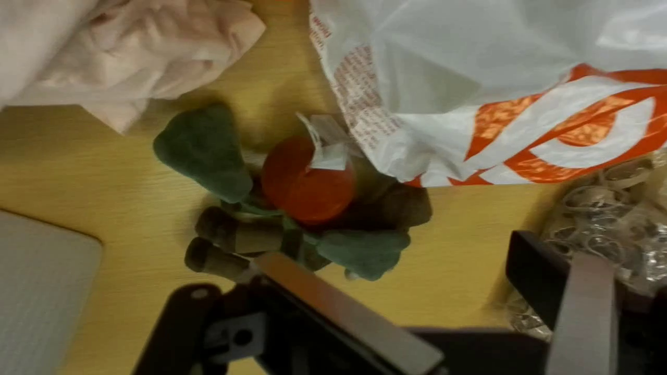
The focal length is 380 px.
### Compute the norm of the vector from the plush toys at pixel 308,198 to the leaf at pixel 206,151.
8.2 cm

### What's the camera's distance to the leaf at pixel 206,151?
28.0 cm

### Verify: width of the leaf at pixel 206,151 > 3 cm?
yes

### How far does the plush toys at pixel 308,198 lie from the point of view of this shot?
28.5 cm

